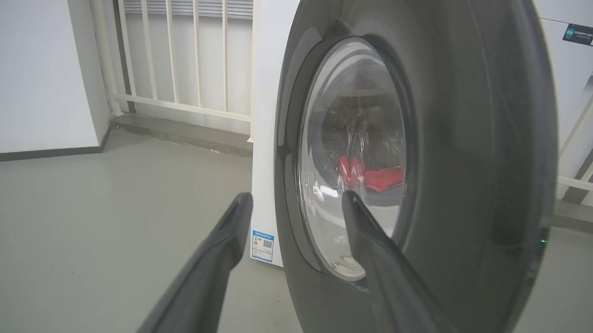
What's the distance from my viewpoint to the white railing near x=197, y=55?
108.8 centimeters
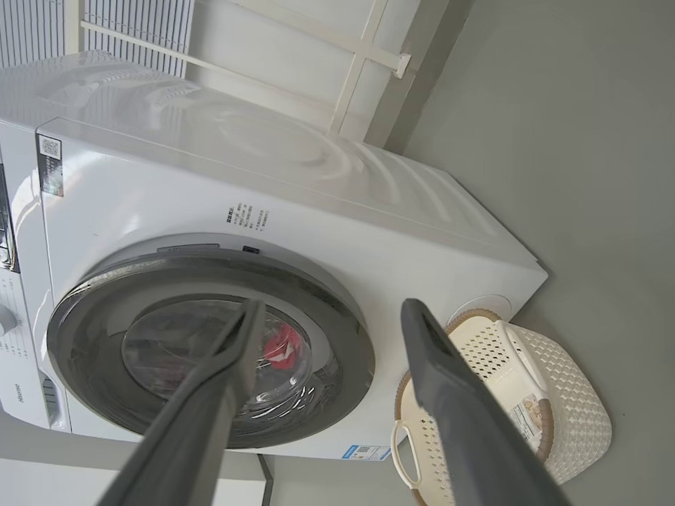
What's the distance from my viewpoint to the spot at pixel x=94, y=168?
35.6 centimeters
